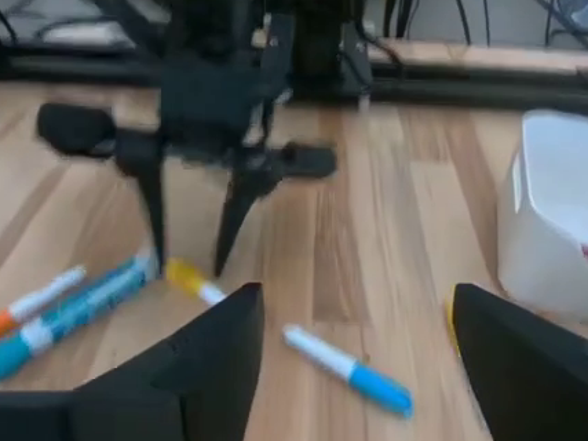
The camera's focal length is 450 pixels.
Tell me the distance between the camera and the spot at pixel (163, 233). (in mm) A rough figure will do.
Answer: 296 millimetres
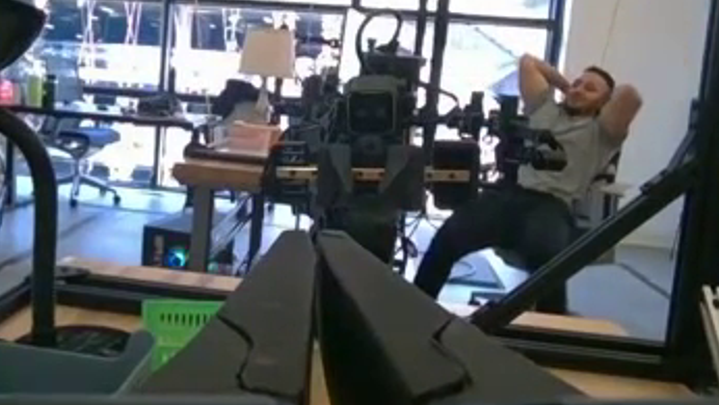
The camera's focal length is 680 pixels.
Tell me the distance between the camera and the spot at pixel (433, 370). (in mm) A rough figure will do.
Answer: 67 millimetres
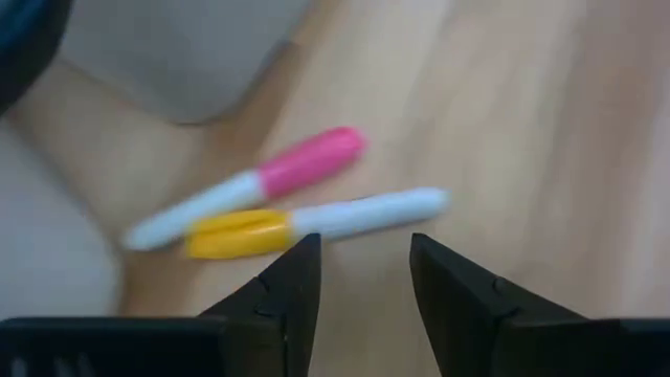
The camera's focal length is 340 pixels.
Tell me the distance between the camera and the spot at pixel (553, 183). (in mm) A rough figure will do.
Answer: 120 millimetres
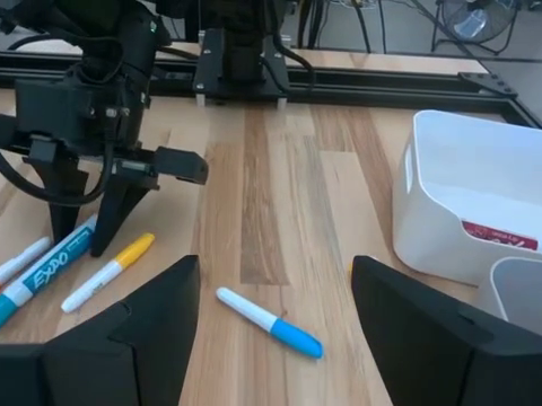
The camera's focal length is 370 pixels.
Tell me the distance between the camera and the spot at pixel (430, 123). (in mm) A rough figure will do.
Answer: 361 millimetres
